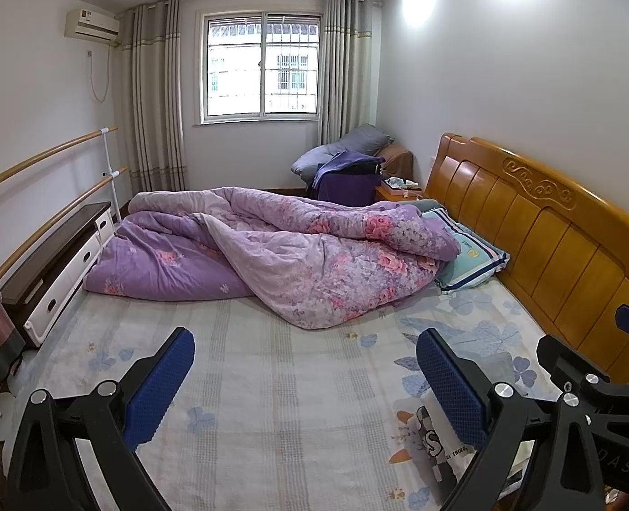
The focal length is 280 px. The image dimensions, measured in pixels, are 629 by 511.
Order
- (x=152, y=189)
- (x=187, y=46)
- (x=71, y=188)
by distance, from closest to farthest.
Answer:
(x=71, y=188) < (x=187, y=46) < (x=152, y=189)

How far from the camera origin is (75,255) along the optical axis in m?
1.646

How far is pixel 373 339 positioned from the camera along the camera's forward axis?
95.2 centimetres

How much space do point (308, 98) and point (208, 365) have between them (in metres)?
3.405

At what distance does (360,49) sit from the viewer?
105.56 inches

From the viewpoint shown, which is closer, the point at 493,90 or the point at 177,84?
the point at 493,90

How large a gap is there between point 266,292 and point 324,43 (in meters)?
3.084

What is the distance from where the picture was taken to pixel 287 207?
4.671ft

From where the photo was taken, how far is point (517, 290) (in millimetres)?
1125

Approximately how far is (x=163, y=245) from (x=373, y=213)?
99.7 cm

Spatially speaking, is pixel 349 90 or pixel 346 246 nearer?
pixel 346 246

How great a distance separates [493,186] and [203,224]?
62.67 inches

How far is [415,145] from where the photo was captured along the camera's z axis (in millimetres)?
2393

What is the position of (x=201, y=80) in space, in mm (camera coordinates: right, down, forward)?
(-1376, -2167, 2749)

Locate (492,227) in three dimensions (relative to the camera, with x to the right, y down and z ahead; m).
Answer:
(1.004, -0.155, 1.330)

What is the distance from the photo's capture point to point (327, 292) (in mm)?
1018

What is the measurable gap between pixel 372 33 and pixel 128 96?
3172 millimetres

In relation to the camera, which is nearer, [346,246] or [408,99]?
[346,246]

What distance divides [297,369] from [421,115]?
7.774 feet

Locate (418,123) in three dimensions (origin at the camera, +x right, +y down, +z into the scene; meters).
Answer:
(0.982, -1.226, 2.269)

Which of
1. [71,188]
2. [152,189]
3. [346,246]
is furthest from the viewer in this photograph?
[152,189]

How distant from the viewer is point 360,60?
275.2 cm

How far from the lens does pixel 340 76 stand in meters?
2.810
